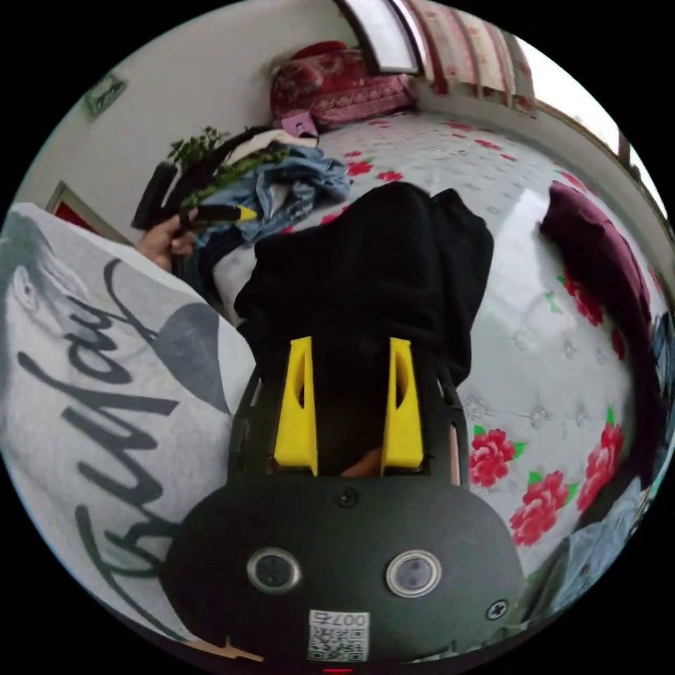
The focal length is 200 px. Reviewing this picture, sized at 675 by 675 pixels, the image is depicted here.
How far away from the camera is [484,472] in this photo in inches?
6.42

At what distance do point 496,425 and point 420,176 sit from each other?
568 mm

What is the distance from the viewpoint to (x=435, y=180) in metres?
0.355

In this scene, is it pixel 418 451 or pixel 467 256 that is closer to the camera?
pixel 418 451

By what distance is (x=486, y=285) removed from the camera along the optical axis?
22.5 cm

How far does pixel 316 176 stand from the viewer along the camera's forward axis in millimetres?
364

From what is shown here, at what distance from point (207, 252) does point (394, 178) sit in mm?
524

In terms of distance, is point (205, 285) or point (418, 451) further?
point (205, 285)

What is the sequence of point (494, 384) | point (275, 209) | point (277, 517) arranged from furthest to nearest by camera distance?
point (275, 209) → point (494, 384) → point (277, 517)

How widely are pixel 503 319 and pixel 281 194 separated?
53.7 centimetres

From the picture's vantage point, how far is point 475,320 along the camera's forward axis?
8.83 inches

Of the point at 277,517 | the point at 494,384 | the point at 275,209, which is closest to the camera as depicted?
the point at 277,517

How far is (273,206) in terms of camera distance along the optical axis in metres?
0.398

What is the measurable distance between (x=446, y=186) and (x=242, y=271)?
0.520m

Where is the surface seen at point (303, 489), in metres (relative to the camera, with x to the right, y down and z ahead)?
(-0.009, 0.040, 0.045)

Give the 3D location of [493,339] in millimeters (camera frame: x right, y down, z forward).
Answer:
(207, -6, 210)

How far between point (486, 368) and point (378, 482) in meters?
0.236

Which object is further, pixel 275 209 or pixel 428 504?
pixel 275 209

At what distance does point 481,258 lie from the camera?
236 mm

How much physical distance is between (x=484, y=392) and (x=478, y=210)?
1.213ft

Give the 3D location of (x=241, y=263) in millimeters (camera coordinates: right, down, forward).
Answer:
(-210, -181, 395)

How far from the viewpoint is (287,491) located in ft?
0.148

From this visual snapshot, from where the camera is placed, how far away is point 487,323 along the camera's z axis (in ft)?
0.717
